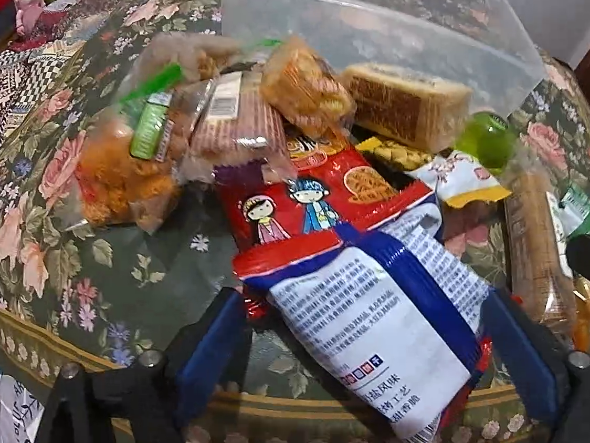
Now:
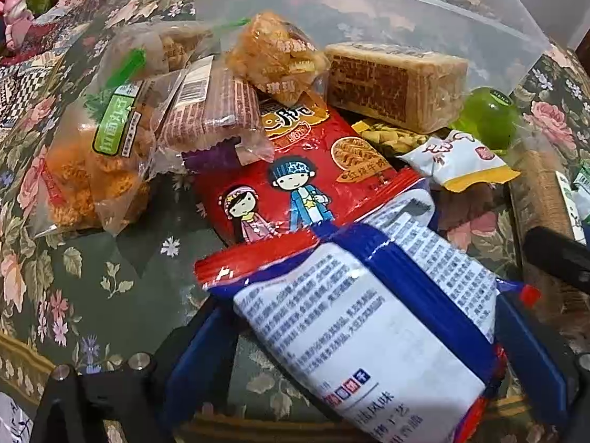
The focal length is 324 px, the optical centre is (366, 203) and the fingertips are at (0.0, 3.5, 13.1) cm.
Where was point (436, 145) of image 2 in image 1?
[441, 165]
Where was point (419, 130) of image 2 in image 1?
[426, 150]
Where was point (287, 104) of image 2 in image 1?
[311, 137]
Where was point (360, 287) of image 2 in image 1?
[381, 287]
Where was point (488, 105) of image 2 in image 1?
[487, 128]
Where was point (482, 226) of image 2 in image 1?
[475, 237]
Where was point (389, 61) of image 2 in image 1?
[404, 87]
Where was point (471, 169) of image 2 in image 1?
[469, 187]
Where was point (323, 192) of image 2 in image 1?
[335, 209]
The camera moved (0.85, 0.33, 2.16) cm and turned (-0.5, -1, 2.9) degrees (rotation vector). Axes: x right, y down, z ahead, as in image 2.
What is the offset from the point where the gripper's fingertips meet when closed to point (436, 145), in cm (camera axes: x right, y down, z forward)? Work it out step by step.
Match in image 1: (441, 165)
Lens distortion: small
Without the rotation = (441, 165) rotated by (0.5, 1, -2.9) degrees = (445, 158)
Parallax in y = 158 - 145 = 13 px
Pixels from centre = 158 - 203 = -45 px
Depth = (focal length * move down - pixels from centre * move ahead) / parallax = (324 * 0.33 - (-45) * 2.16) / 13 = (106.92 - (-97.2)) / 13 = 204.12 / 13 = 15.7 cm
Right of the camera = (x - centre x) * depth / focal length = (436 - 366) * 15.7 / 324 = 3.4 cm
Down from the camera = (y - centre y) * depth / focal length = (145 - 203) * 15.7 / 324 = -2.8 cm
From the fingertips = (right, down, depth) - fingertips = (3.4, -2.8, 15.7) - (0.0, 3.5, 13.1) = (3.4, -6.3, 2.6) cm
Would the fingertips close on that exact spot? no
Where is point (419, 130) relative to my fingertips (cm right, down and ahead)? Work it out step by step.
Match in image 1: (426, 150)
Lens distortion: small
Without the rotation = (426, 150) rotated by (0.5, 1, -2.9) degrees = (429, 144)
Parallax in y = 144 - 130 = 14 px
Pixels from centre = 144 - 203 = -59 px
Depth = (focal length * move down - pixels from centre * move ahead) / parallax = (324 * 0.33 - (-59) * 2.16) / 14 = (106.92 - (-127.44)) / 14 = 234.36 / 14 = 16.7 cm
Right of the camera ~ 2.8 cm
Down from the camera ~ -3.9 cm
From the fingertips = (right, down, depth) - fingertips = (2.8, -3.9, 16.7) - (0.0, 3.5, 13.1) = (2.8, -7.4, 3.6) cm
Would the fingertips close on that exact spot? no
